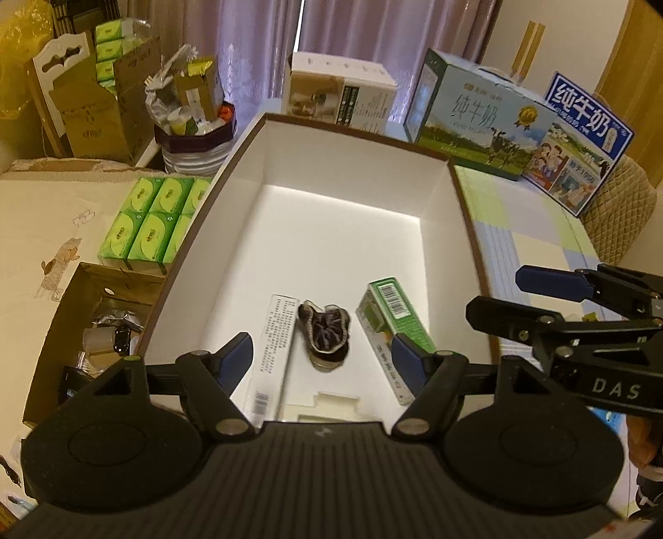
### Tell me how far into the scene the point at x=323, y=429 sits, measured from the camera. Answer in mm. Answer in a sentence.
Seen from the camera, the point at x=323, y=429 lies at a depth of 61 mm.

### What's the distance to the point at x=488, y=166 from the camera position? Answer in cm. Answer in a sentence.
The distance from the camera to the point at x=488, y=166 is 57.0 cm.

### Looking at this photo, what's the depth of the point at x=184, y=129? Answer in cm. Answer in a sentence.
The range from the camera to the point at x=184, y=129 is 86.3 cm.

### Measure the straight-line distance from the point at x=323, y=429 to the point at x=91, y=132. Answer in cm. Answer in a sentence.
The 3D distance between the point at x=323, y=429 and the point at x=91, y=132 comes to 115.1 cm.

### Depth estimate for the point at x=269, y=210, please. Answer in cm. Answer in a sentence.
From the lens, the point at x=269, y=210 is about 41.0 cm away.

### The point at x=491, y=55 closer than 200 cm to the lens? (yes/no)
Yes.

